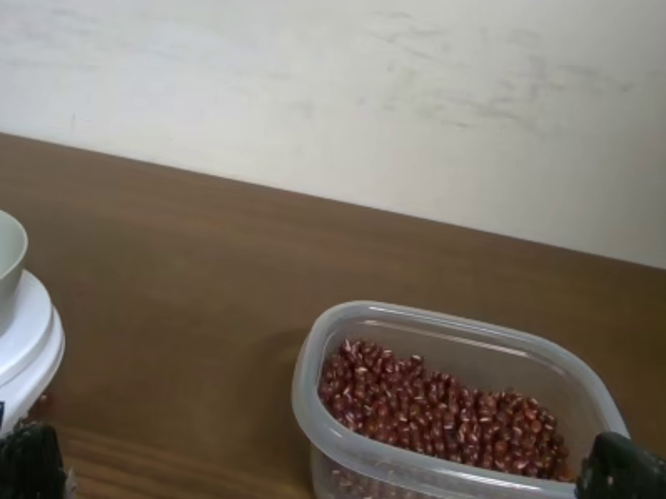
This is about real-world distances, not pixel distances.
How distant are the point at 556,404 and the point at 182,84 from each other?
490 millimetres

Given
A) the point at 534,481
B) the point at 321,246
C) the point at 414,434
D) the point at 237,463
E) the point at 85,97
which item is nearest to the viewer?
the point at 534,481

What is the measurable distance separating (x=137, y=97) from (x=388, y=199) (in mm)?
305

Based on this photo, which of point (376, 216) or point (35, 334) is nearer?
point (35, 334)

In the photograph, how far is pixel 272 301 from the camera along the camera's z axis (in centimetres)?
43.3

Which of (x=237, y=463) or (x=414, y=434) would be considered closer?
(x=414, y=434)

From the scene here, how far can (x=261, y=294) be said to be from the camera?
437 millimetres

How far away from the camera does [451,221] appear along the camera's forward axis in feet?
2.072

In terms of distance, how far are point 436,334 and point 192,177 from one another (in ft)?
1.298

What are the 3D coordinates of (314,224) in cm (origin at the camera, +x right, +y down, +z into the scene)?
(-1.9, -2.6, 56.7)

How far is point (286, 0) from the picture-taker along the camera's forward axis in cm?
54.4

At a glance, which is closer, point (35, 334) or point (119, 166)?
point (35, 334)

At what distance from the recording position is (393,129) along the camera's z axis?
59.1cm

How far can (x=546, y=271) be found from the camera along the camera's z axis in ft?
1.861

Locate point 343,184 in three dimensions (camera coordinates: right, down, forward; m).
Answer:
(0.011, -0.075, 0.625)

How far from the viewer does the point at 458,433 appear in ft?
0.904

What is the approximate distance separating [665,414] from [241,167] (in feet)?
1.555

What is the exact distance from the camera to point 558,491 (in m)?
0.223

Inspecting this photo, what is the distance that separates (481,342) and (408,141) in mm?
329

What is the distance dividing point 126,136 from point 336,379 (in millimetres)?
467

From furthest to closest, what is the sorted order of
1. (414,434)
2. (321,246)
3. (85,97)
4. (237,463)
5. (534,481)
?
(85,97)
(321,246)
(237,463)
(414,434)
(534,481)

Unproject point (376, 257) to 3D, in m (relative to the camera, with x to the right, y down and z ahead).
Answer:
(0.042, 0.008, 0.528)

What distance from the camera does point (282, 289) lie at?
0.450 meters
